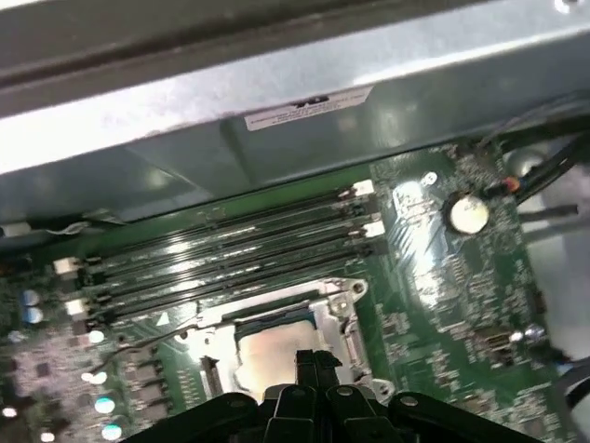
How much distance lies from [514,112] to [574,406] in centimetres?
16.6

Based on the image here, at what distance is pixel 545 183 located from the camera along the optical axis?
21.0cm

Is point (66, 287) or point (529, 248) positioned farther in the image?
point (529, 248)

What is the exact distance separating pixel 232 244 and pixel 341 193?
0.062 metres

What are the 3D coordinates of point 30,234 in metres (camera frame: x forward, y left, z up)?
(0.155, 0.113, -0.005)

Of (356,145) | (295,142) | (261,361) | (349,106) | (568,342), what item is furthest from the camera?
(568,342)

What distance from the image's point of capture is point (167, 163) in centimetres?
10.7

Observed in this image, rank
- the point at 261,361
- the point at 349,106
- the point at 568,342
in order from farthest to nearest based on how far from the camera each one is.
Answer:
the point at 568,342
the point at 261,361
the point at 349,106

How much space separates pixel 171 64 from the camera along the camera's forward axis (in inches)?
1.78

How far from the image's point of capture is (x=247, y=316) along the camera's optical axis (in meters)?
0.189

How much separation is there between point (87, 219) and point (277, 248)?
0.092 meters

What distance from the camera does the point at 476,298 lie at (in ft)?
0.652

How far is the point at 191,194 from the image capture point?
167 millimetres

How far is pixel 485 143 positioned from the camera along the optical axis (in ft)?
0.655

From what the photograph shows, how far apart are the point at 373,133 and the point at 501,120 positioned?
8.3 centimetres

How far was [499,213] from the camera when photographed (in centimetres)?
20.0

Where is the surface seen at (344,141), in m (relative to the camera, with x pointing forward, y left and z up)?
(0.138, -0.018, 0.030)

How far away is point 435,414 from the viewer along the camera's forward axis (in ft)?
0.329

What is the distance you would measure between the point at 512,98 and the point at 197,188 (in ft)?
0.416

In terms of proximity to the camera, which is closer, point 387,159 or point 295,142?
point 295,142

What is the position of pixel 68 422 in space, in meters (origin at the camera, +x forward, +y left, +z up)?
(0.186, 0.117, -0.104)

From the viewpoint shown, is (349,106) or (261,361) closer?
(349,106)

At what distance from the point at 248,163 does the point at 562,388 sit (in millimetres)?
193
